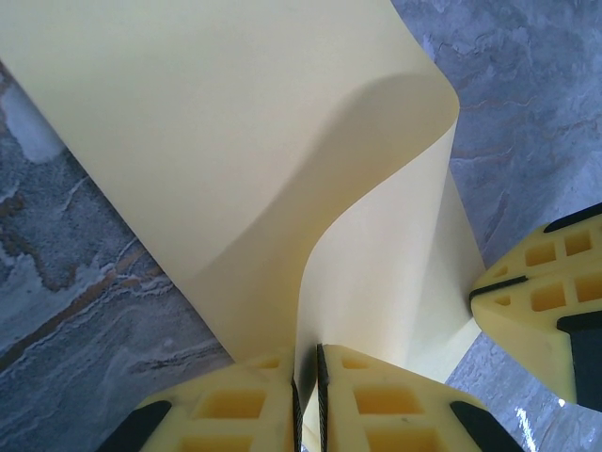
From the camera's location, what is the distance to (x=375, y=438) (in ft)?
0.183

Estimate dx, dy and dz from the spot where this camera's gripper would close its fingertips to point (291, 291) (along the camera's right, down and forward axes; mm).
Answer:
(-5, -18, 2)

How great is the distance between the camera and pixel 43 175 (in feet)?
0.216

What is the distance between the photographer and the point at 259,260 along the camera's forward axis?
0.295 ft

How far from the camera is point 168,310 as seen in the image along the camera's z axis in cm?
8.0

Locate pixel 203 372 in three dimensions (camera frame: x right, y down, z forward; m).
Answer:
(-0.024, 0.034, 0.086)

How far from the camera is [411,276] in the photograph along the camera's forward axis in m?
0.121

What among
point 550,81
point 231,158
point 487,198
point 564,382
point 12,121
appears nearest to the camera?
point 12,121

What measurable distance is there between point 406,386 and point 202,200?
5.6 centimetres

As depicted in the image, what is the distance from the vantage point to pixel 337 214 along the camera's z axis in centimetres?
10.1

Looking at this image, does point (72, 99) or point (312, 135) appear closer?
point (72, 99)

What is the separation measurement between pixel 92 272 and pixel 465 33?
0.452 ft

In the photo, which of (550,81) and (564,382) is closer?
(564,382)

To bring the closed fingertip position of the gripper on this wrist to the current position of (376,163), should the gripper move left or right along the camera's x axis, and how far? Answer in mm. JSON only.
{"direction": "right", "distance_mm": 20}

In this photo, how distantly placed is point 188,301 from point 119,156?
34 mm

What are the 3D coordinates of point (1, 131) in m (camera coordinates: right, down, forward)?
(-0.052, -0.016, 0.062)

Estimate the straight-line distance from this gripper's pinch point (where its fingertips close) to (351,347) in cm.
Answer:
2.0

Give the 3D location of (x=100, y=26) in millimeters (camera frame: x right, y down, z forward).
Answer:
(-38, -37, 68)

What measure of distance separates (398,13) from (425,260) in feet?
0.256

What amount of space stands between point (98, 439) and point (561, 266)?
136 mm

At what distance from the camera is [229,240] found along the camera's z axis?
3.37 inches

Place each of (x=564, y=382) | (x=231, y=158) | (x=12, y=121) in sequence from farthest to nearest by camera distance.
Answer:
(x=564, y=382)
(x=231, y=158)
(x=12, y=121)

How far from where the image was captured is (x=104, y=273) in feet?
0.238

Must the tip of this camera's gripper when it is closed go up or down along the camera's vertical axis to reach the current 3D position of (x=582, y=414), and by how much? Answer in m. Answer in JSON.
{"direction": "down", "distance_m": 0.078}

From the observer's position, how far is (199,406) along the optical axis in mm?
62

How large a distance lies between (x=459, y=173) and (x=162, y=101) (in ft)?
0.339

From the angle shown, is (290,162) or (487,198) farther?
(487,198)
